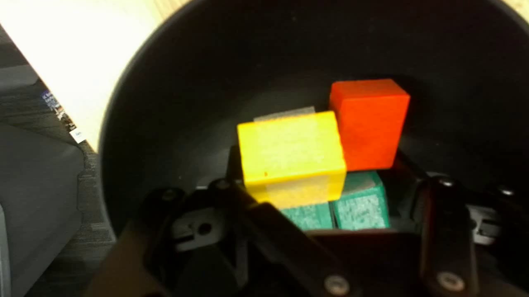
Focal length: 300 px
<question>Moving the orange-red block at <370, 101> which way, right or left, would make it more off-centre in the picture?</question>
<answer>right</answer>
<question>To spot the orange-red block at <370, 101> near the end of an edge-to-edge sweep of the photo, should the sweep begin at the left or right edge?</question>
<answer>left</answer>
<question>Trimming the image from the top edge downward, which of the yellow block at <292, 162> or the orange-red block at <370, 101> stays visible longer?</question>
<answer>the yellow block</answer>
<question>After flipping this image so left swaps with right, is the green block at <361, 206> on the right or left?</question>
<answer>left</answer>
